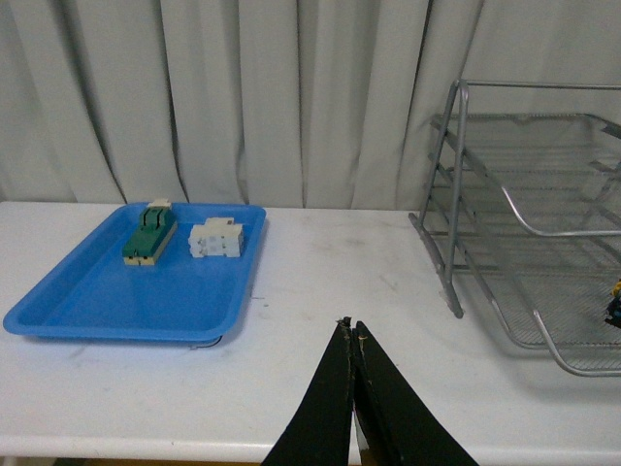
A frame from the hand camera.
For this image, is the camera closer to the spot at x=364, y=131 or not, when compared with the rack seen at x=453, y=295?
No.
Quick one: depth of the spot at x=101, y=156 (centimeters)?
67.1 cm.
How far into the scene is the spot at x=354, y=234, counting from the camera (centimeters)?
66.2 cm.
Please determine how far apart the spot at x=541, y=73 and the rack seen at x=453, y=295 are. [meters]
0.376 m.
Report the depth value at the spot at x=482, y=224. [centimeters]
44.2 cm.
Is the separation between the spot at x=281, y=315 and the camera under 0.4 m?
No.
